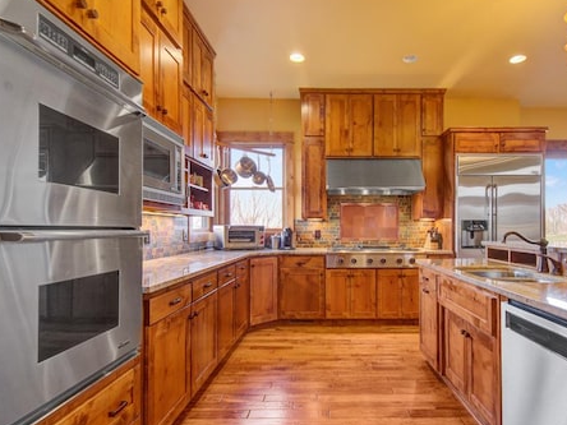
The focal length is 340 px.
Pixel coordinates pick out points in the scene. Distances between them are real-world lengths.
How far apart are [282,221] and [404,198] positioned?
1.72 metres

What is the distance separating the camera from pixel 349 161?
430 cm

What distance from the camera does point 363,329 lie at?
3790 millimetres

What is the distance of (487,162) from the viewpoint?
3906 mm

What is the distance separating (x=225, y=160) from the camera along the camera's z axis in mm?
4876

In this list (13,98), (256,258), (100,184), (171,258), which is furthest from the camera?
(256,258)

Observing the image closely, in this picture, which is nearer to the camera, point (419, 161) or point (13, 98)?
point (13, 98)

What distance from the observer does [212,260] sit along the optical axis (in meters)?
2.95

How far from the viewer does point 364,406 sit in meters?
2.12

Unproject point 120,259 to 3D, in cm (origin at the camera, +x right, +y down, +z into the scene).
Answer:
(-63, 19, 146)

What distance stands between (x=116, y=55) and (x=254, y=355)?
8.40 ft

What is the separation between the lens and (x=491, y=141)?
3.97 meters

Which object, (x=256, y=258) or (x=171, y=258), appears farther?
(x=256, y=258)

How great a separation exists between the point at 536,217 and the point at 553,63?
5.65 ft

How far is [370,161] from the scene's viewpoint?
4266 millimetres

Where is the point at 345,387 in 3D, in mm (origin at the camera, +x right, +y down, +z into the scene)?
(466, 1291, 2403)

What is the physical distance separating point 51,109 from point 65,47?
0.71ft

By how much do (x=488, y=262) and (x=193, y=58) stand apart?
3.06 meters

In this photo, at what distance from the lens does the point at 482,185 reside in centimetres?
390

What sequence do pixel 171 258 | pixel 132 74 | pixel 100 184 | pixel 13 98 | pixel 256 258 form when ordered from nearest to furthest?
pixel 13 98
pixel 100 184
pixel 132 74
pixel 171 258
pixel 256 258

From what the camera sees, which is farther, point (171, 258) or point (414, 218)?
point (414, 218)

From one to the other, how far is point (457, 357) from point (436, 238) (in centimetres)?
250

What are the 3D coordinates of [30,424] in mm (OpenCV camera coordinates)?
(-705, 605, 1045)
